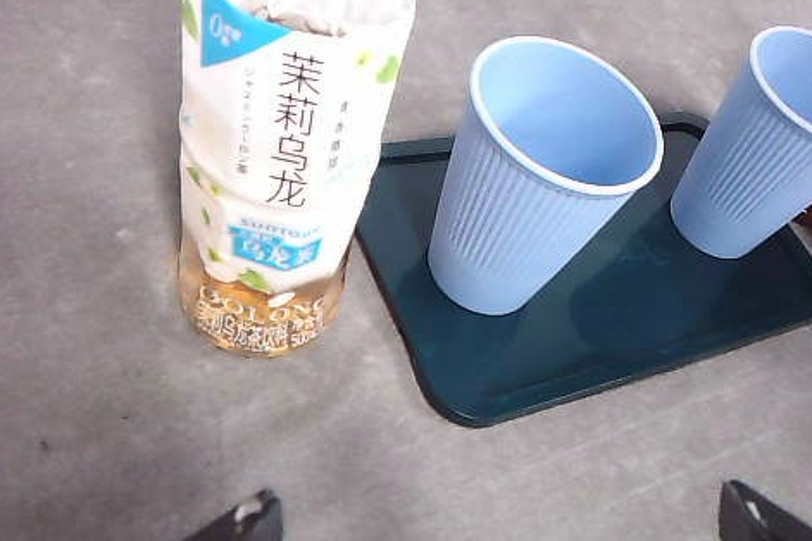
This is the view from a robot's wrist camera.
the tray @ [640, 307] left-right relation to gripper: right
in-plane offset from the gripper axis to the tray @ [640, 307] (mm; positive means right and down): (71, 66)
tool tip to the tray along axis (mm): 282
